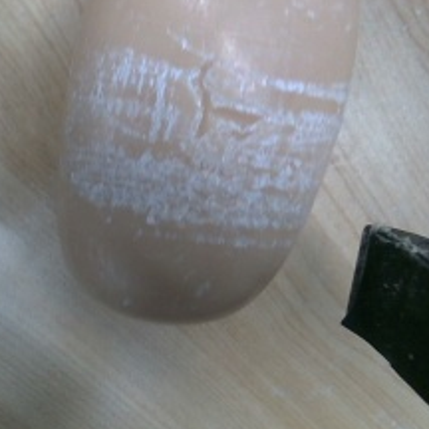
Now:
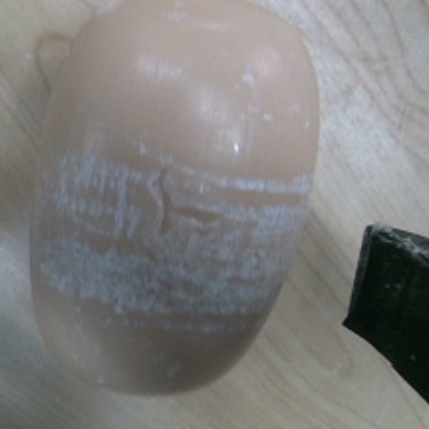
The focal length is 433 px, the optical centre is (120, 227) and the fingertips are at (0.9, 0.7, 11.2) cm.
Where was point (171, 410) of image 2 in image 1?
[176, 373]
